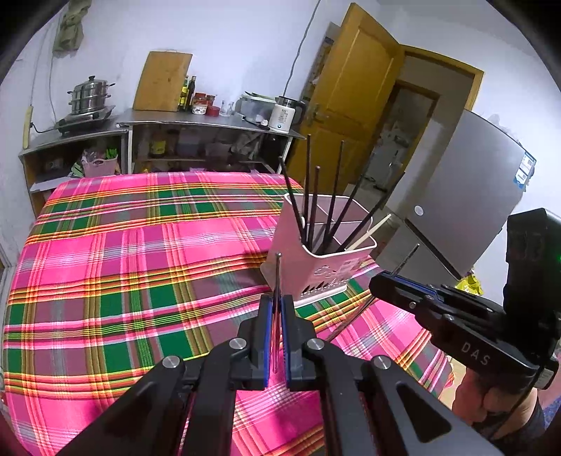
1. Am I right that point 397,131 is closer to the camera than point 175,80, or not?
No.
2. Am I right that point 311,128 is closer to the camera than point 320,158, or not?
Yes.
3. Am I right that point 94,276 is closer to the camera than point 410,269, or not?
Yes.
4. Roughly how far is point 175,80 from point 410,269 in the actual scene?
Roughly 188.7 cm.
5. the depth at point 178,352?
Roughly 21.7 cm.
6. Using depth, how far is point 397,131 from point 178,352?
Roughly 421.4 cm.
